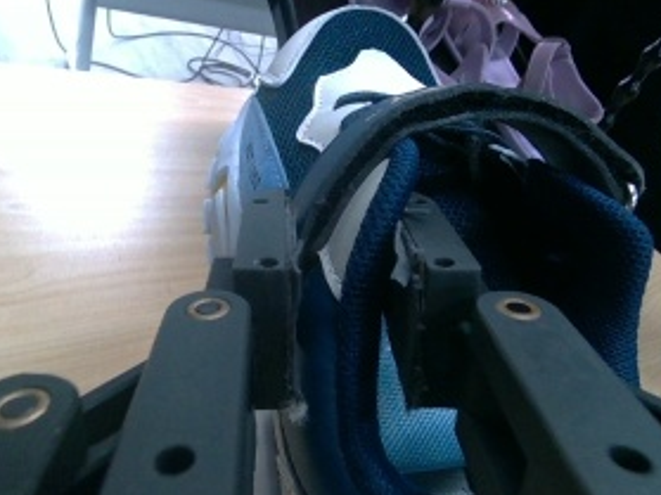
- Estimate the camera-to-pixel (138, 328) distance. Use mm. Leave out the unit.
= 283
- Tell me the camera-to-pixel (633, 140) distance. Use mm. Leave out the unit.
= 1345
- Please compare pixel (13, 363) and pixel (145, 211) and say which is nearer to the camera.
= pixel (13, 363)
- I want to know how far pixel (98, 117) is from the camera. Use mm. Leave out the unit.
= 424
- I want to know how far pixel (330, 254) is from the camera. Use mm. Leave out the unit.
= 100
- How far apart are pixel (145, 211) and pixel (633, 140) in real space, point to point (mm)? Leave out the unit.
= 1361
